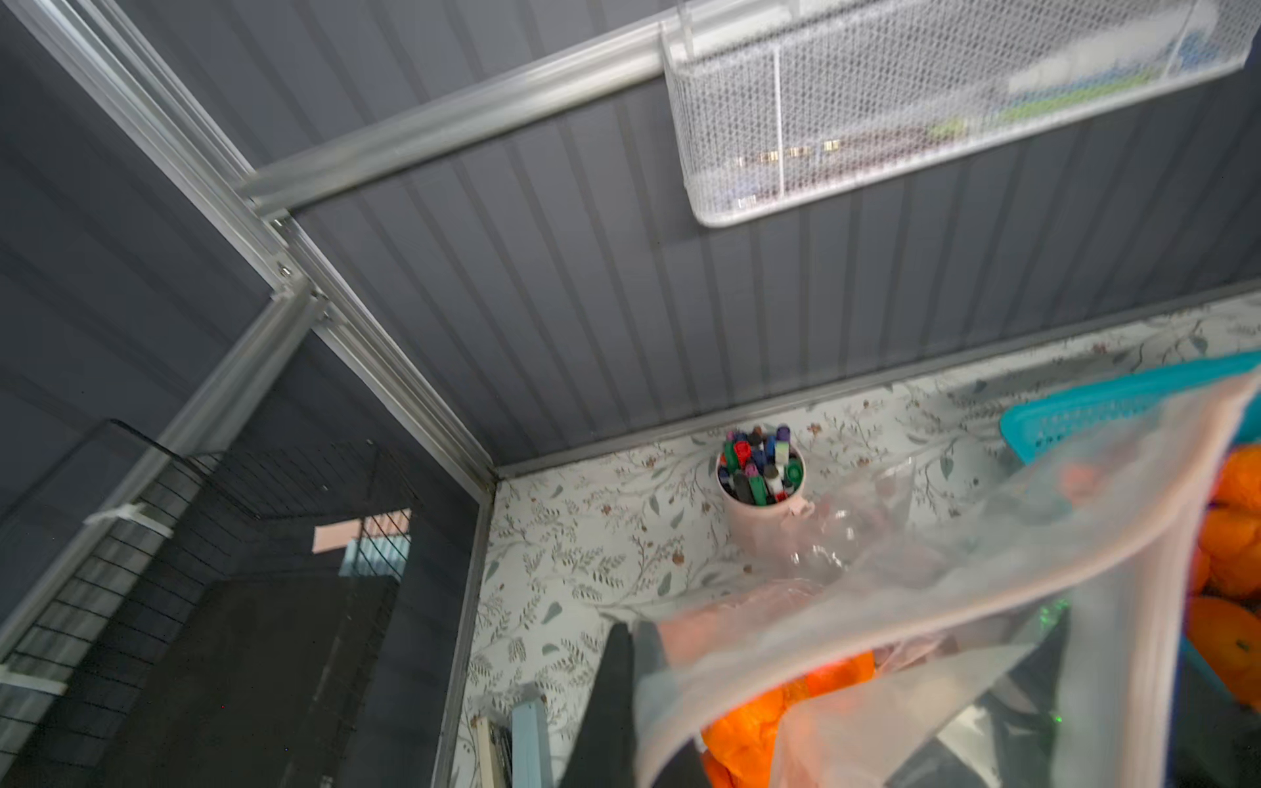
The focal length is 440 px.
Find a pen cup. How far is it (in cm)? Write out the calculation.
Position in the image: (755, 523)
Edge pixels: (725, 509), (812, 505)
Size in pixels = sqrt((812 - 725)^2 + (509 - 505)^2) = 87 px
Real size: about 9.1 cm
Distance = focal length * real size / size in pixels = 440 * 9.1 / 87 = 46.0 cm
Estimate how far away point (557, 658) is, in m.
0.52
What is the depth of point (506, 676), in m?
0.53
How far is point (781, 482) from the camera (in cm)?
45.1
